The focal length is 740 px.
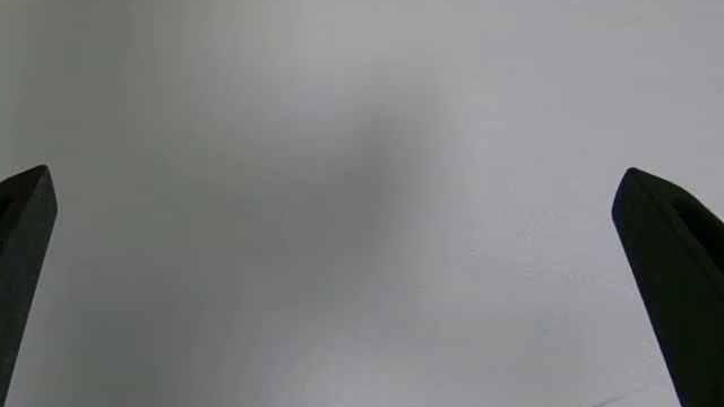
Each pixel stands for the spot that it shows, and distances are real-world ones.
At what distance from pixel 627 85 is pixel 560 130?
0.025 meters

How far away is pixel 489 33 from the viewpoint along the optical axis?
23.7 cm

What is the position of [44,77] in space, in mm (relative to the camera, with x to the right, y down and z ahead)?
(-102, -41, 226)

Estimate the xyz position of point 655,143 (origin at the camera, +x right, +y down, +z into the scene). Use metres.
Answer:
(0.089, -0.018, 0.238)

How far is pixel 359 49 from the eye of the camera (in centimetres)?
23.4

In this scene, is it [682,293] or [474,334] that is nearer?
[682,293]

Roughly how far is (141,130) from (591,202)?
0.141 metres

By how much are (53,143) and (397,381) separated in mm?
132

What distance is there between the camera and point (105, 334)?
0.223 meters

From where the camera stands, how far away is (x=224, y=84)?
230 millimetres

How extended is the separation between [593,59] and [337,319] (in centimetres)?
11.3

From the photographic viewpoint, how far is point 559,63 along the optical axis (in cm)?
23.7

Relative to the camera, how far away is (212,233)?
0.227 metres

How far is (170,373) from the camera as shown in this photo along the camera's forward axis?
0.732ft

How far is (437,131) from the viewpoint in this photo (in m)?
0.234

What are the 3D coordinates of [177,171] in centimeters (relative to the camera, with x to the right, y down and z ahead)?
(-5.9, -1.0, 22.7)

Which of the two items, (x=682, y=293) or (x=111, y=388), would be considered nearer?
(x=682, y=293)

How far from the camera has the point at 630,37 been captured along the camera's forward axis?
9.43 inches

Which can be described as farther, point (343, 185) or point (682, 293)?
point (343, 185)
